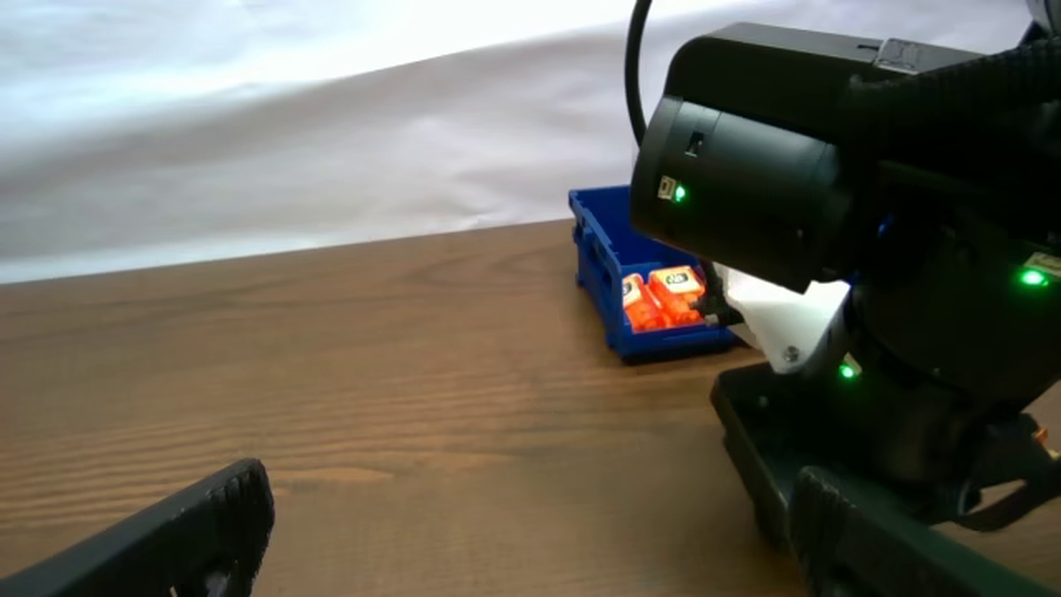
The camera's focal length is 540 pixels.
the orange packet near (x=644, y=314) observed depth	40.4 cm
